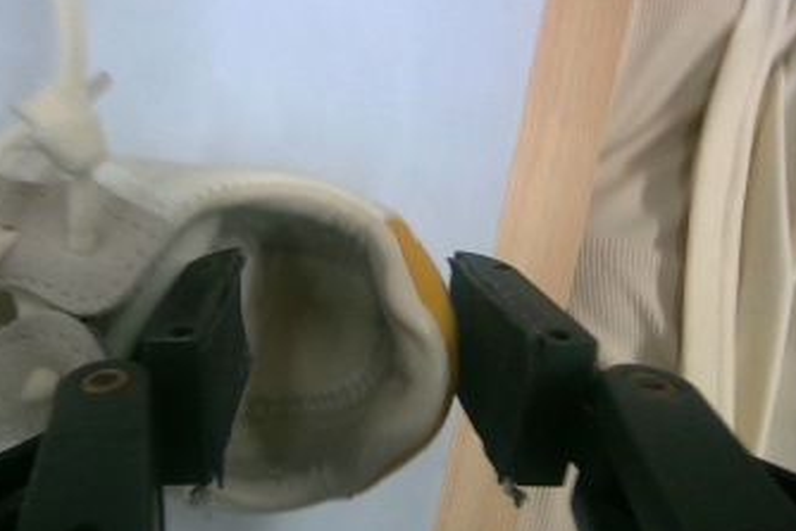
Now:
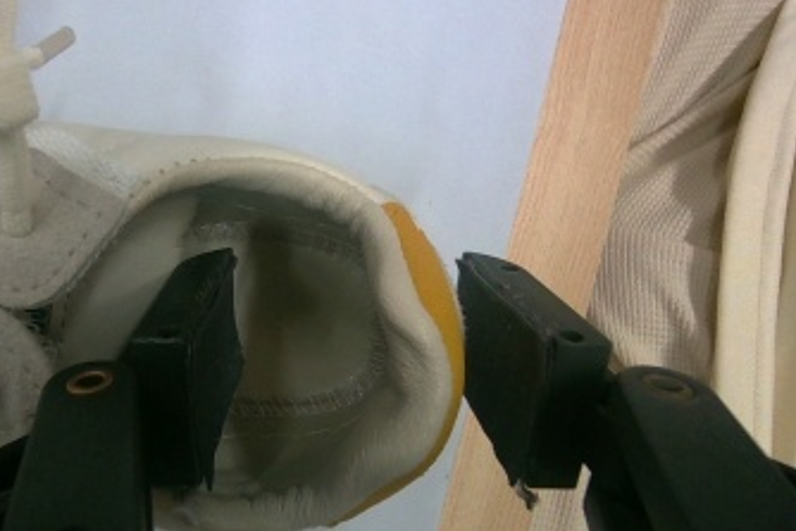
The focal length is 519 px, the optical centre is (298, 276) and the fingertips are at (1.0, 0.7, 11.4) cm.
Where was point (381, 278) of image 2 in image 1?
[386, 283]
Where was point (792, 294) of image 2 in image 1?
[749, 296]
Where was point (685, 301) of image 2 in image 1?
[654, 303]
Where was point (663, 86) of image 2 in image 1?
[628, 103]
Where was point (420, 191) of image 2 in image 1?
[412, 203]
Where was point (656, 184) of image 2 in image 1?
[626, 194]
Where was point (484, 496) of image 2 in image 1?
[477, 484]
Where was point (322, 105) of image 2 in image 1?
[322, 127]
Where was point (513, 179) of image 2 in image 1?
[495, 193]
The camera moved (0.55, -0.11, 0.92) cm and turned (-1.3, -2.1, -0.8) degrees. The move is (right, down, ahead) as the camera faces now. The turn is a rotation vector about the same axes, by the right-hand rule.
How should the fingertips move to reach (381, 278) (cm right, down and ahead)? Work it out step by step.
In image 1: (386, 283)
Lens distortion: small
Without the rotation = (386, 283) rotated by (1.3, 2.1, 0.8) degrees = (406, 273)
Parallax in x = 406 - 381 = 25 px
Pixels from centre = 406 - 298 = 108 px
Depth = (focal length * move right - pixels from centre * move ahead) / parallax = (519 * 0.55 - 108 * 0.92) / 25 = (285.45 - 99.36) / 25 = 186.09 / 25 = 7.4 cm
Right of the camera = (x - centre x) * depth / focal length = (381 - 298) * 7.4 / 519 = 1.2 cm
Down from the camera = (y - centre y) * depth / focal length = (278 - 276) * 7.4 / 519 = 0.0 cm
From the fingertips = (right, down, depth) - fingertips = (1.2, 0.0, 7.4) - (1.0, 0.7, 11.4) = (0.2, -0.7, -4.0) cm
Between the fingers? no
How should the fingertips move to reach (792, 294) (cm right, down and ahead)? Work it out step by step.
In image 1: (749, 296)
Lens distortion: small
Without the rotation = (749, 296) rotated by (1.3, 2.1, 0.8) degrees = (783, 291)
Parallax in x = 783 - 792 = -9 px, too small to triangulate
Depth: about 19.9 cm
Right of the camera: about 19.1 cm
Down from the camera: about 0.7 cm
From the fingertips = (right, down, depth) - fingertips = (19.1, 0.7, 19.9) - (1.0, 0.7, 11.4) = (18.1, 0.0, 8.5) cm
Between the fingers? no
